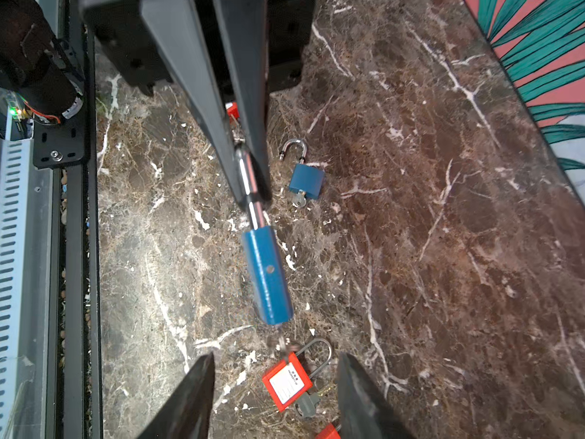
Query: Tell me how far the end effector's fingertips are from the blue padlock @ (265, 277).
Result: 3.2 centimetres, roughly.
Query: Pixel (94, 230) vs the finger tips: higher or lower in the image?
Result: In the image, pixel (94, 230) appears higher than the finger tips.
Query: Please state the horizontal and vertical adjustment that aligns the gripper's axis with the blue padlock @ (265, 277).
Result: It's 0.2 centimetres left and 2.8 centimetres up in the gripper's frame.
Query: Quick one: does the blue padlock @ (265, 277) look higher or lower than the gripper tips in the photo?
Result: In the photo, the blue padlock @ (265, 277) appears higher than the gripper tips.
